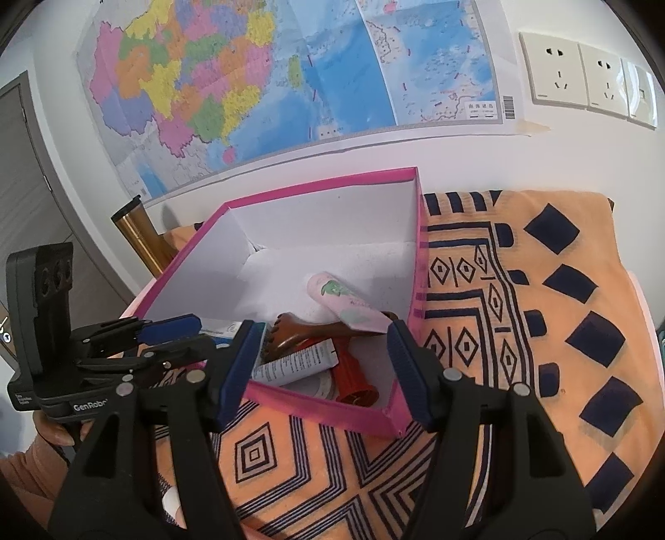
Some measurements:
estimated depth of the map at 290,74 (m) = 0.265
estimated depth of the spot at 364,124 (m) = 0.283
estimated depth of the spot at 158,268 (m) = 0.511
estimated depth of the spot at 335,443 (m) = 0.177
